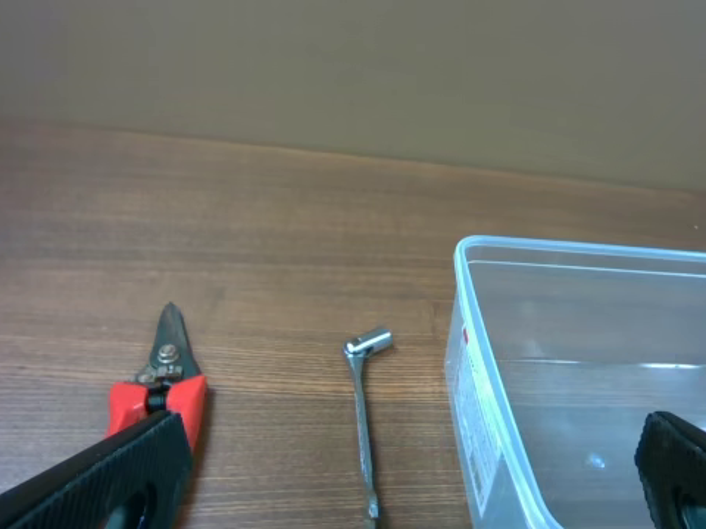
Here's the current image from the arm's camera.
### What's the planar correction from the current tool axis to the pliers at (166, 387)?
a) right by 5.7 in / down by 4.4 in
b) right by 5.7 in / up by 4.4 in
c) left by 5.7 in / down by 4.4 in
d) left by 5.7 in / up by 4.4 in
c)

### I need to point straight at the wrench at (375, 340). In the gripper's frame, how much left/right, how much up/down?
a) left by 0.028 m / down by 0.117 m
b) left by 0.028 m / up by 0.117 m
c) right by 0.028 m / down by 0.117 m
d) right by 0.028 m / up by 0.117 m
a)

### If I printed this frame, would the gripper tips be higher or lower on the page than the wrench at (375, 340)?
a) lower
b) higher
a)

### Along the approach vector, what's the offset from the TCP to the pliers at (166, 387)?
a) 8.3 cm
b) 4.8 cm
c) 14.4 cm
c)

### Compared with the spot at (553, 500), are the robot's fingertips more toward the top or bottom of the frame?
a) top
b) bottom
a)

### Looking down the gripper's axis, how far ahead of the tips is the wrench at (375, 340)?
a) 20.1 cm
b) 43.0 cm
a)

